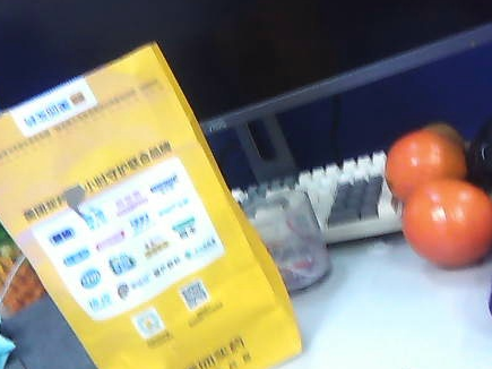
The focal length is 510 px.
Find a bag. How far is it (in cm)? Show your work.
Pixel: (98, 176)
Edge pixels: (45, 288), (228, 190)
Size in the image = sqrt((228 - 45)^2 + (288 - 190)^2) = 208 px
Physical size: about 15.6 cm
Depth = focal length * physical size / size in the image = 510 * 15.6 / 208 = 38.2 cm
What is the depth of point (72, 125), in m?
0.352
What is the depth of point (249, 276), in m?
0.413
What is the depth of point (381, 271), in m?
0.507
